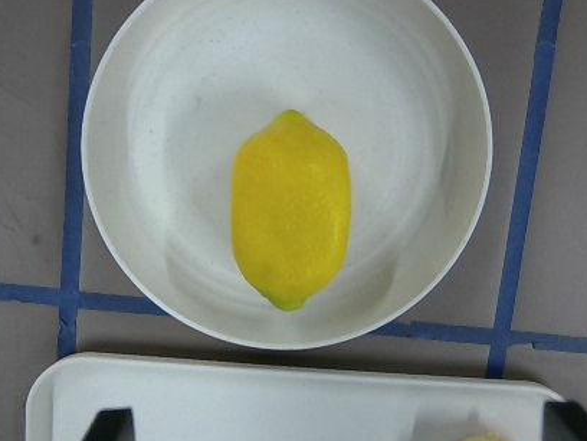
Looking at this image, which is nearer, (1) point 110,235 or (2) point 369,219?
(1) point 110,235

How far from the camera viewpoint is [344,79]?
335 millimetres

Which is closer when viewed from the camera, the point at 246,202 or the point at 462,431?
the point at 246,202

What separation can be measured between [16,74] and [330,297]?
198 millimetres

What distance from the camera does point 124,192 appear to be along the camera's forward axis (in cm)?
33.6

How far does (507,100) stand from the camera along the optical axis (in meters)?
0.34

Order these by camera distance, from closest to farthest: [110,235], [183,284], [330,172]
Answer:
1. [330,172]
2. [110,235]
3. [183,284]

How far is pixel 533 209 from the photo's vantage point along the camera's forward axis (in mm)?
360

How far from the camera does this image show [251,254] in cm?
29.8

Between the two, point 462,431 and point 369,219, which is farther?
point 462,431

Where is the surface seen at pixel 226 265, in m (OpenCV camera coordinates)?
(-0.035, 0.024, 0.355)

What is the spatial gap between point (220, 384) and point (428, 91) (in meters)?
0.19

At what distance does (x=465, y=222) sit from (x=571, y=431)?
205 millimetres

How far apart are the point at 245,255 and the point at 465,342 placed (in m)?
0.15

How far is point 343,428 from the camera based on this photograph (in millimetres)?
385

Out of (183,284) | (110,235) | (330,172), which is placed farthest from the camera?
(183,284)

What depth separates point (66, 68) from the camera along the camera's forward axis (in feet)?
1.09

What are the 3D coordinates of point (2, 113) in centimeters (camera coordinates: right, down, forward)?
(-14.8, -5.5, 33.6)

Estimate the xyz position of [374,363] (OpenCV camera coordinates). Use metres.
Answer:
(0.045, 0.080, 0.379)

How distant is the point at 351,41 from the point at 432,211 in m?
0.10

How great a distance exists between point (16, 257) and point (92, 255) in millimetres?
40

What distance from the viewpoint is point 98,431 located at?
13.6 cm

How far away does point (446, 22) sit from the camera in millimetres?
307
